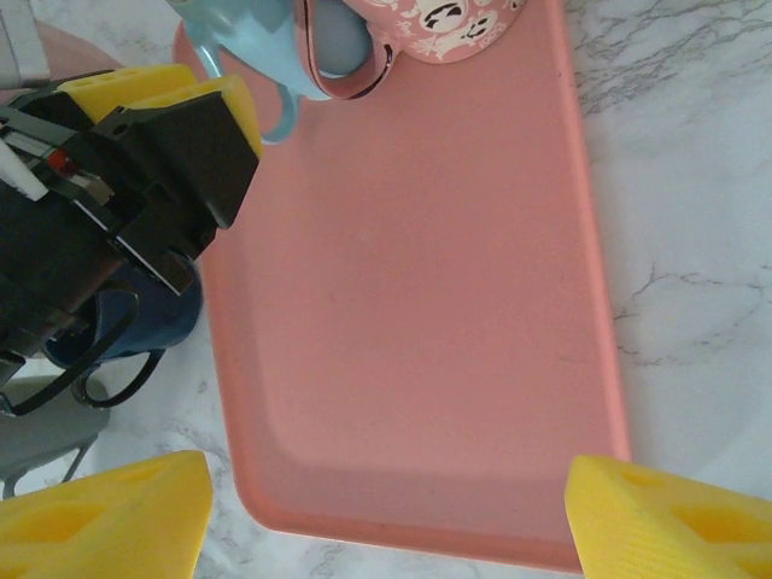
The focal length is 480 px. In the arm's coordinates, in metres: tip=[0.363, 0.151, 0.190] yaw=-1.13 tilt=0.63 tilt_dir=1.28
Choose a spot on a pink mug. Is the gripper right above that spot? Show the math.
Pink mug: pixel (438, 30)
Spot straight below the gripper: (550, 355)
Offset right in the picture ≈ -0.044 m
Offset up in the picture ≈ 0.157 m
Picture right, in the arm's axes = (cos(yaw), sin(yaw)) = (cos(-1.13), sin(-1.13)) = (0.427, -0.904)
Picture up, in the arm's axes = (-sin(yaw), cos(yaw)) = (0.904, 0.427)
Move = offset right × picture right + offset up × picture up = -0.044 × (0.427, -0.904) + 0.157 × (0.904, 0.427) = (0.123, 0.107) m
Goal = tip + move = (0.363, 0.151) + (0.123, 0.107) = (0.486, 0.258) m
Length of the move = √(0.123² + 0.107²) = 0.163 m
Lined up (within 0.02 m)? 0.163 ≥ 0.02, so no
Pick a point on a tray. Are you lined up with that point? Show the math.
Tray: pixel (414, 332)
Spot straight below the gripper: (550, 355)
Offset right in the picture ≈ -0.078 m
Offset up in the picture ≈ 0.008 m
Picture right, in the arm's axes = (cos(yaw), sin(yaw)) = (cos(-1.13), sin(-1.13)) = (0.427, -0.904)
Picture up, in the arm's axes = (-sin(yaw), cos(yaw)) = (0.904, 0.427)
Move = offset right × picture right + offset up × picture up = -0.078 × (0.427, -0.904) + 0.008 × (0.904, 0.427) = (-0.026, 0.074) m
Goal = tip + move = (0.363, 0.151) + (-0.026, 0.074) = (0.337, 0.225) m
Length of the move = √((-0.026)² + 0.074²) = 0.078 m
Lined up (within 0.02 m)? 0.078 ≥ 0.02, so no
